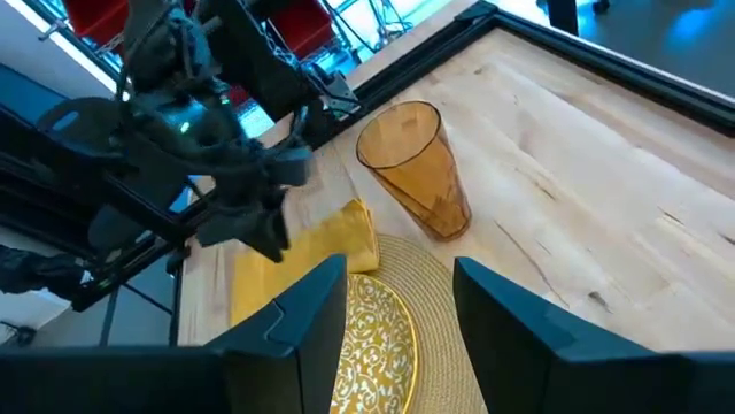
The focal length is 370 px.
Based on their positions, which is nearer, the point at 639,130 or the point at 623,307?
the point at 623,307

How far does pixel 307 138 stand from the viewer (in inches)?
28.26

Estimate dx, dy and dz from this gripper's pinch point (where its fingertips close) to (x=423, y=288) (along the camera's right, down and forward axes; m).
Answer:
(0.056, 0.075, 0.326)

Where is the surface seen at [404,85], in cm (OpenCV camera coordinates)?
(7.3, -23.3, 70.6)

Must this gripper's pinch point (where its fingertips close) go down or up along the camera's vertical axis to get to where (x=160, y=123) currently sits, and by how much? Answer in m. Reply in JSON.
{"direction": "up", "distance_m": 0.092}

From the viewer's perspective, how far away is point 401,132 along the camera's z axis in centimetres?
41.5

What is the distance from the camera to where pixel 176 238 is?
0.756 meters

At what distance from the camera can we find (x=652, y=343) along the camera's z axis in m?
0.304

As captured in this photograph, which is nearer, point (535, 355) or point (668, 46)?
point (535, 355)

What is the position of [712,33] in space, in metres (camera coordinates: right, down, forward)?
(1.403, -0.705, 1.496)

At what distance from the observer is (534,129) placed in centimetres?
49.9

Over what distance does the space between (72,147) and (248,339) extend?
2.296 ft

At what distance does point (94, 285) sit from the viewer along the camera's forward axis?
0.800 m

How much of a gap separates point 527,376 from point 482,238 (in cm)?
38.5

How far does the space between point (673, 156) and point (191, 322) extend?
69.3 centimetres

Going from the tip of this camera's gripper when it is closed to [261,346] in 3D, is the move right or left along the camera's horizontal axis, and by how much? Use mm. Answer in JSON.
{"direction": "left", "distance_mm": 26}

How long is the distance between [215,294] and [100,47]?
2415mm

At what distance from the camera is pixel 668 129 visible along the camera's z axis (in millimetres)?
405

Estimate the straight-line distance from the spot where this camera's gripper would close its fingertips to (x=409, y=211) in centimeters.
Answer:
31.1

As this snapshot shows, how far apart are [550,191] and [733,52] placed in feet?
5.381

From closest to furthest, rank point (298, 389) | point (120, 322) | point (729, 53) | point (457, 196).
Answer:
point (298, 389), point (457, 196), point (729, 53), point (120, 322)

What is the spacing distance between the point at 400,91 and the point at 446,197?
1.226 ft

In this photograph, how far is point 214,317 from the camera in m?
0.585

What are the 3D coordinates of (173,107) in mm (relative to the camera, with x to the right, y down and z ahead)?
(-180, -94, 346)

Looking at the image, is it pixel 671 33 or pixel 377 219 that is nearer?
pixel 377 219

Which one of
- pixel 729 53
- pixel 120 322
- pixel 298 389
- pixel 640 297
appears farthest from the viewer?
pixel 120 322

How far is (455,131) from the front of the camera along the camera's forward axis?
57.1 centimetres
